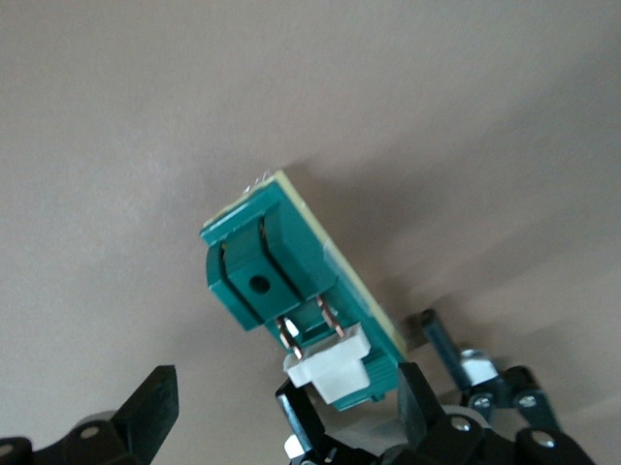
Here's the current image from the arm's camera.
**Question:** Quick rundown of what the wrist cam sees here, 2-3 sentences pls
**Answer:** A teal plastic part with a white piece and two copper-coloured metal strips sits at an angle on a plain greyish surface, with a thin pale yellow layer along its edge. Black gripper fingers come in from the bottom of the frame, the right-hand ones close to the part. The image is a bit soft and there are shadows to the right of the part.

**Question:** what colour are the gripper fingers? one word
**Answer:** Black

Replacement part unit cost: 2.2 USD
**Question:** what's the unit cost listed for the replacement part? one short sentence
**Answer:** The listed unit cost is 2.2 USD.

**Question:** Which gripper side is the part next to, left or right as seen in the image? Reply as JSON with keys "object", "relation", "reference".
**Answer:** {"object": "part", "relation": "next to", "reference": "right gripper fingers"}

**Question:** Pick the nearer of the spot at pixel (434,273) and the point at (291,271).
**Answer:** From the camera's viewpoint, the closer of the spot at pixel (434,273) and the point at (291,271) is the point at (291,271).

